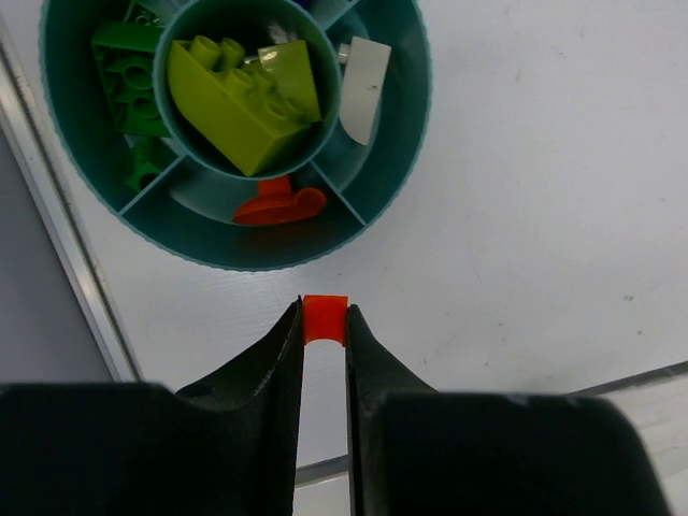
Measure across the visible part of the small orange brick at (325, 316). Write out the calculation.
True span ≈ 1.5 cm
Edges: (324, 339), (326, 295)
Apparent span = √((326 - 324)² + (339 - 295)²) = 44 px
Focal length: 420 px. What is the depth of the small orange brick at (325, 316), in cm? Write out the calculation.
Distance from the camera = focal length × true span / apparent span = 420 × 1.5 / 44 = 14.3 cm
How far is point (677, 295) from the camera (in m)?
0.362
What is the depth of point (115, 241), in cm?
26.5
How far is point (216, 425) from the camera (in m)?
0.046
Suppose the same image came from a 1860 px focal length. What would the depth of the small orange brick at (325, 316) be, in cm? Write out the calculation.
Distance from the camera = focal length × true span / apparent span = 1860 × 1.5 / 44 = 63.4 cm
